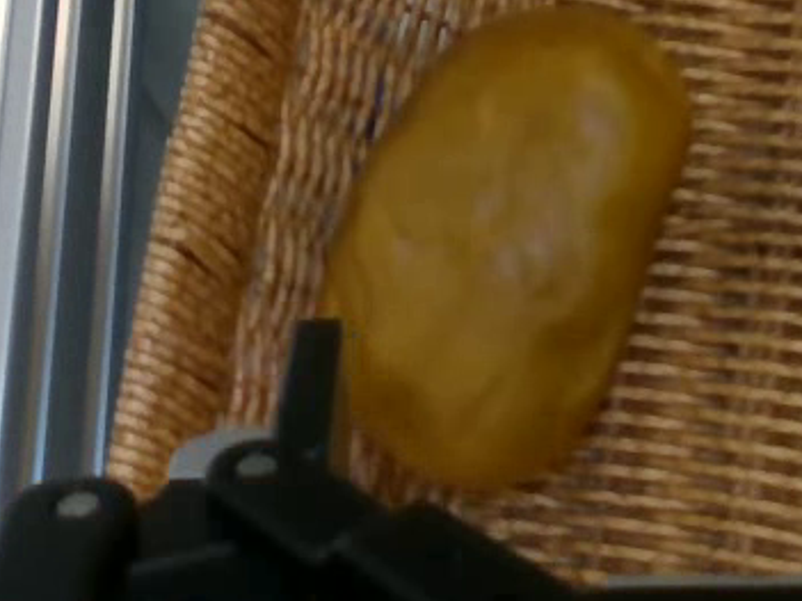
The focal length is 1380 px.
Width of the yellow-brown potato please. -> Approximately 5.4 cm
Longest side of the yellow-brown potato — how long? -> Approximately 8.9 cm
